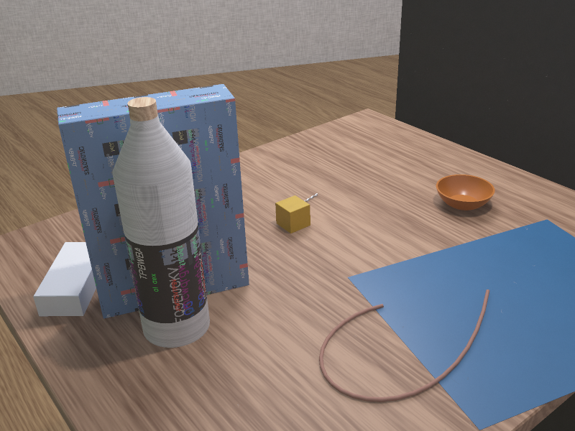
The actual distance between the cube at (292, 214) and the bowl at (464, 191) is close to thirty-two centimetres.
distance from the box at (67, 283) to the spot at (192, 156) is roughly twenty-six centimetres
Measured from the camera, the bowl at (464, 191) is one hundred eleven centimetres away.
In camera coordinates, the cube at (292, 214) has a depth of one hundred one centimetres.
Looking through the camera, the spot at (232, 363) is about seventy-eight centimetres away.
